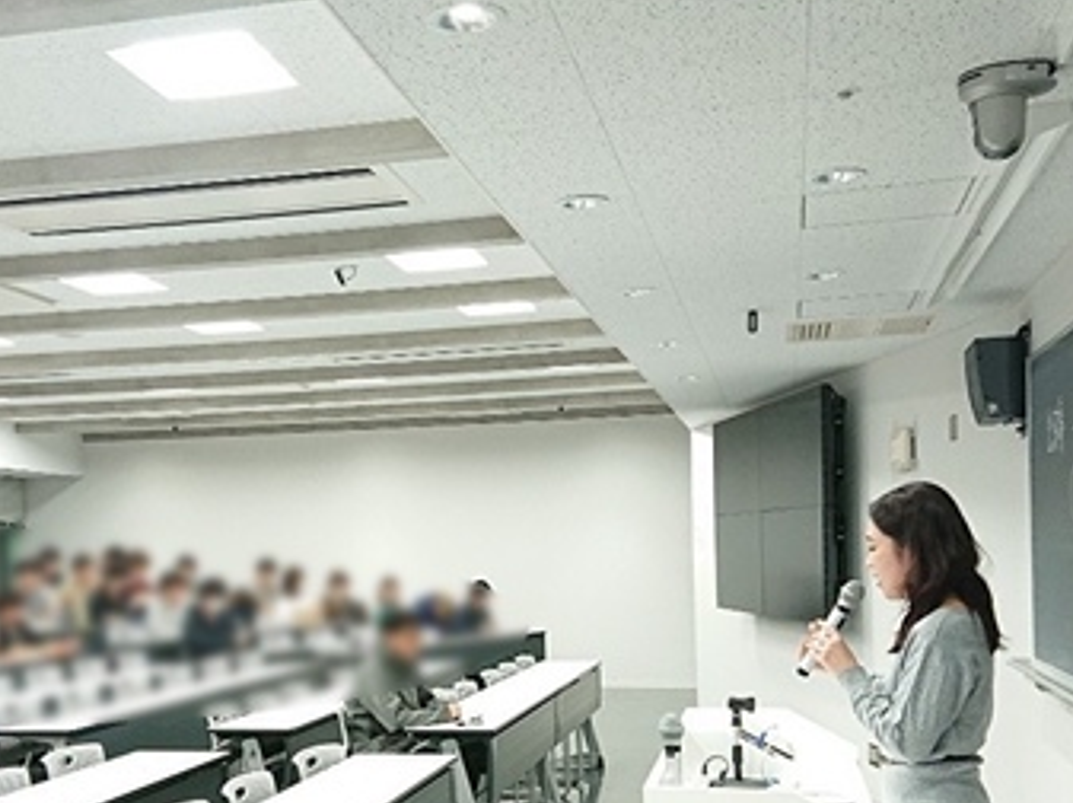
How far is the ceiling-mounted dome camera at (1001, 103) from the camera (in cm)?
295.3
